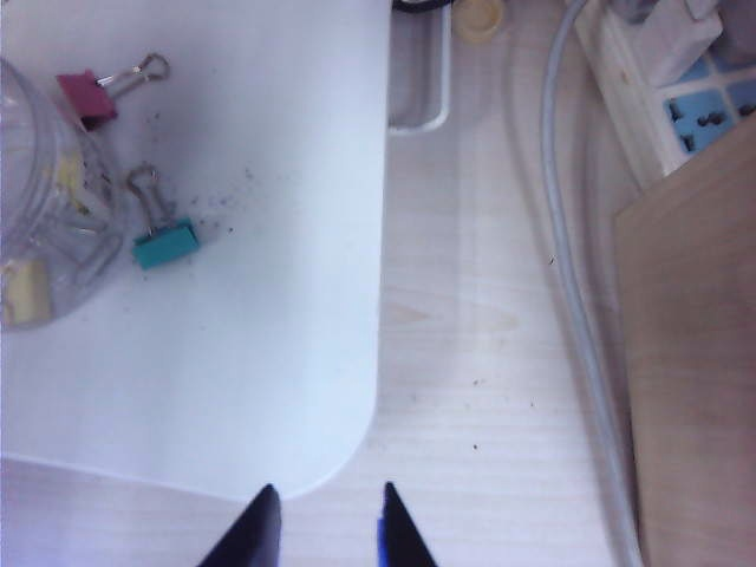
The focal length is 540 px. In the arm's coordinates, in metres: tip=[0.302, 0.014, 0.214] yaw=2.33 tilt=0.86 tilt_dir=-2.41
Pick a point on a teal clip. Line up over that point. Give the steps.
Teal clip: pixel (163, 242)
Where the gripper would land: (355, 466)
Offset right in the picture ≈ -0.084 m
Offset up in the picture ≈ 0.091 m
Picture right, in the arm's axes = (cos(yaw), sin(yaw)) = (cos(2.33), sin(2.33)) = (-0.688, 0.725)
Picture up, in the arm's axes = (-sin(yaw), cos(yaw)) = (-0.725, -0.688)
Move = offset right * picture right + offset up * picture up = -0.084 * (-0.688, 0.725) + 0.091 * (-0.725, -0.688) = (-0.008, -0.124) m
Target = tip + move = (0.302, 0.014) + (-0.008, -0.124) = (0.294, -0.110) m
Distance to move = sqrt((-0.008)^2 + (-0.124)^2) = 0.124 m
Lined up to begin with (within 0.02 m)? 0.124 >= 0.02, so no
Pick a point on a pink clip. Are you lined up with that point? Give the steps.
Pink clip: pixel (89, 96)
Where the gripper would land: (355, 466)
Offset right in the picture ≈ -0.128 m
Offset up in the picture ≈ 0.161 m
Picture right, in the arm's axes = (cos(yaw), sin(yaw)) = (cos(2.33), sin(2.33)) = (-0.688, 0.725)
Picture up, in the arm's axes = (-sin(yaw), cos(yaw)) = (-0.725, -0.688)
Move = offset right * picture right + offset up * picture up = -0.128 * (-0.688, 0.725) + 0.161 * (-0.725, -0.688) = (-0.029, -0.204) m
Target = tip + move = (0.302, 0.014) + (-0.029, -0.204) = (0.273, -0.190) m
Distance to move = sqrt((-0.029)^2 + (-0.204)^2) = 0.206 m
Lined up (within 0.02 m)? 0.206 >= 0.02, so no
